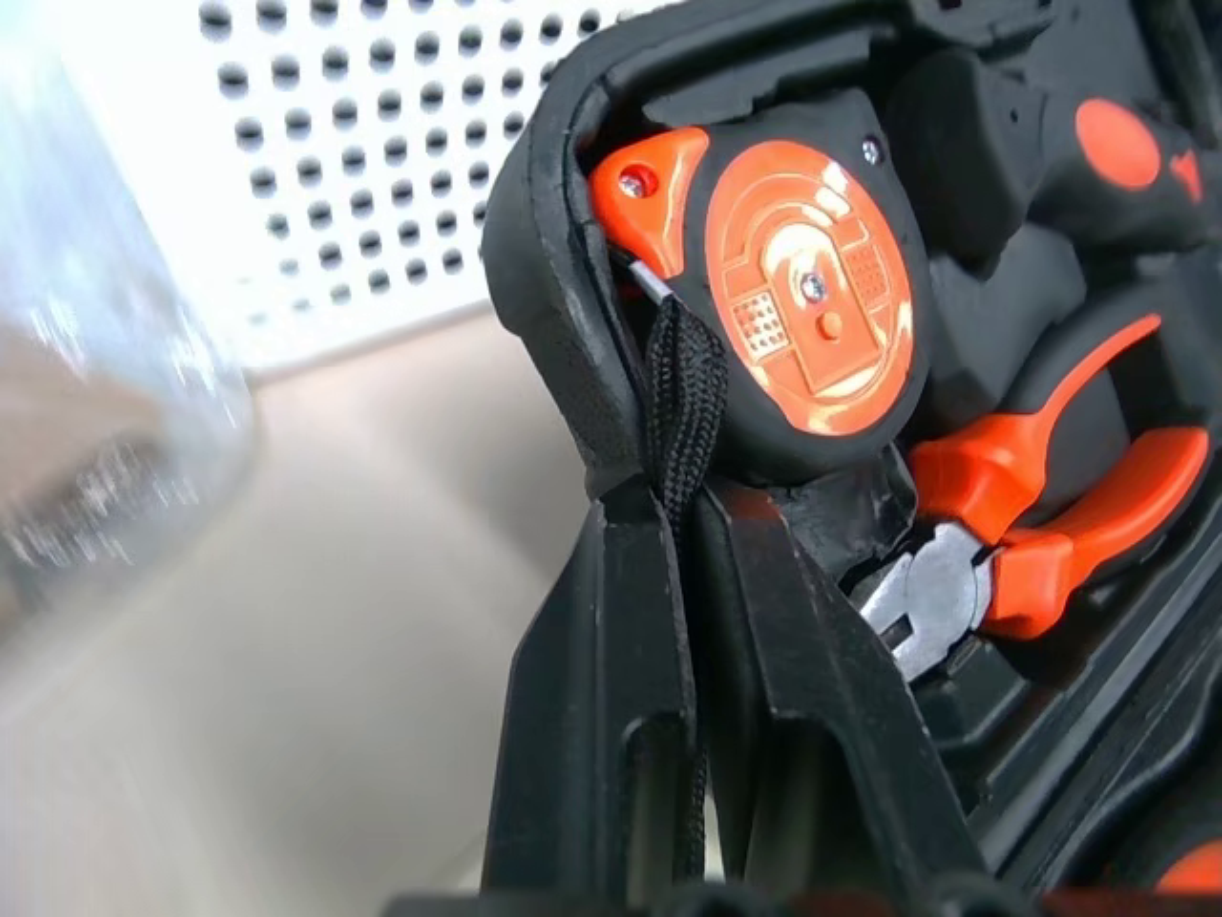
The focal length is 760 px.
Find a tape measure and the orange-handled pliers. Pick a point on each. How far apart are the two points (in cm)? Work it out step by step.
Tape measure: pixel (774, 214), depth ≈ 10.6 cm
Orange-handled pliers: pixel (986, 574), depth ≈ 14.1 cm
Offset in the image plane ≈ 7.3 cm
Depth offset = 14.1 - 10.6 = 3.5 cm
Distance = √(offset in the image plane² + depth offset²) = √(7.3² + 3.5²) = 8.1 cm
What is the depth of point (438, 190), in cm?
24.9
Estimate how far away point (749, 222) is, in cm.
10.3
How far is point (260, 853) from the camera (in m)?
0.150
